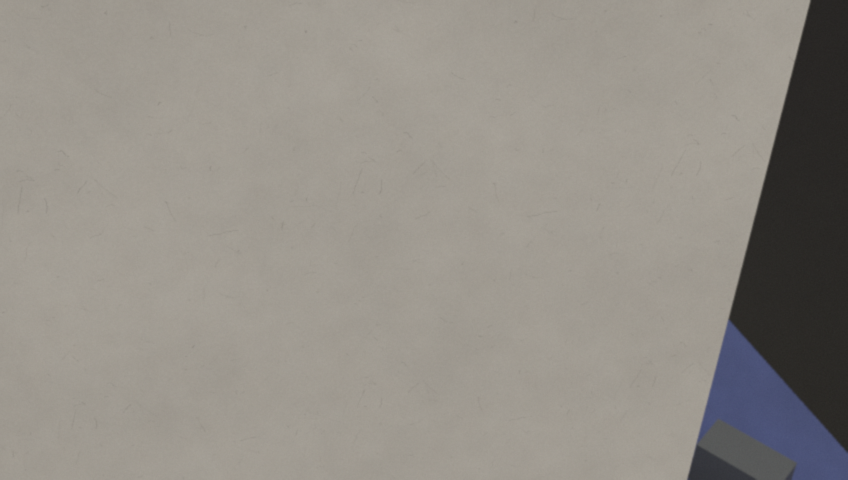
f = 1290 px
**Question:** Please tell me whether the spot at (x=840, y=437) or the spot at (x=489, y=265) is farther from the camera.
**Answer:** The spot at (x=840, y=437).

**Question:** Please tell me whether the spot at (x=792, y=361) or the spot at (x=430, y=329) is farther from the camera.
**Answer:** The spot at (x=792, y=361).

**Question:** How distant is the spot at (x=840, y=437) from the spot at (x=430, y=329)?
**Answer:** Roughly 1.218 metres.

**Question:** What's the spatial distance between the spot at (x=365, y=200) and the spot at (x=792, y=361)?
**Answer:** Roughly 1.275 metres.

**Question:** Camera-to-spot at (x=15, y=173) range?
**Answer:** Roughly 0.299 metres.

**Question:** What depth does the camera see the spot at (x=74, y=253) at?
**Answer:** Roughly 0.317 metres.

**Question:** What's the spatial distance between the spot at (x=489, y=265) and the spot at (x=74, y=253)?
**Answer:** Roughly 0.105 metres.

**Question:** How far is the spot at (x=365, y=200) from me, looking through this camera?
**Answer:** Roughly 0.316 metres.

